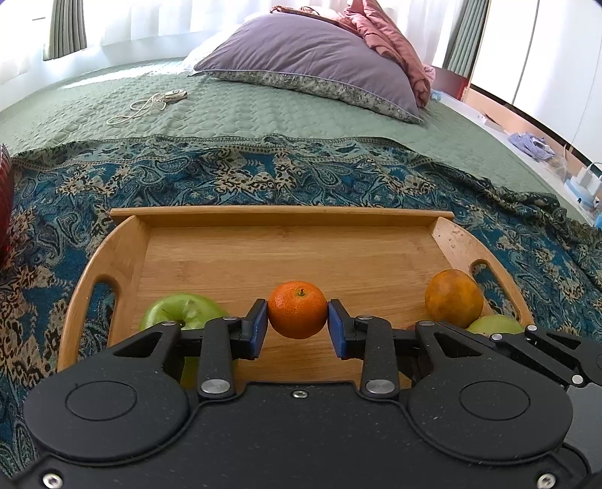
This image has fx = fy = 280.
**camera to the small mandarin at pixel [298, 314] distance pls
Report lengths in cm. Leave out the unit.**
13.5

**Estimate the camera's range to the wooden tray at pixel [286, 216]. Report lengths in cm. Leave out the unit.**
25.9

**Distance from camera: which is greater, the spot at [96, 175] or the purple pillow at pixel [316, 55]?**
purple pillow at pixel [316, 55]

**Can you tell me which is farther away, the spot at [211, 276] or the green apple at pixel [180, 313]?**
spot at [211, 276]

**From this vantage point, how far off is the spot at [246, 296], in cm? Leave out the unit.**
20.2

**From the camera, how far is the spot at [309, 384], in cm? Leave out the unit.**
6.3

